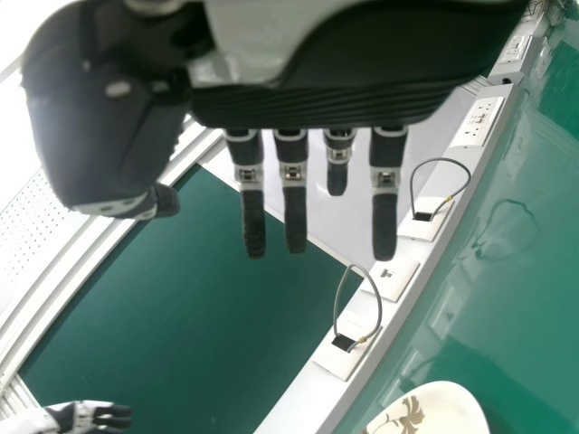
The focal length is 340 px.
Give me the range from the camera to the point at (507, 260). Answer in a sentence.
In camera coordinates, the point at (507, 260) has a depth of 406 millimeters.

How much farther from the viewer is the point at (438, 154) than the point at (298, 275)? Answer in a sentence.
The depth gap between the point at (298, 275) and the farther point at (438, 154) is 180 millimeters.

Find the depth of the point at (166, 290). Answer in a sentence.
The distance from the camera to the point at (166, 290) is 629 millimeters.

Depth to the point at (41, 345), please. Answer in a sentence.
The distance between the lens and the point at (41, 345) is 545 millimeters.

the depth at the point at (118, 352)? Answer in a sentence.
From where the picture was taken, the point at (118, 352) is about 569 millimeters away.

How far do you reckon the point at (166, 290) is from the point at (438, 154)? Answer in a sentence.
A straight line from the point at (166, 290) to the point at (438, 154) would be 725 millimeters long.

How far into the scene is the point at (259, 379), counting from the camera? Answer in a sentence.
The camera sees the point at (259, 379) at a depth of 574 millimeters.

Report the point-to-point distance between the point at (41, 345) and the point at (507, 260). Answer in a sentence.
The distance separating the point at (41, 345) and the point at (507, 260) is roughly 878 millimeters.

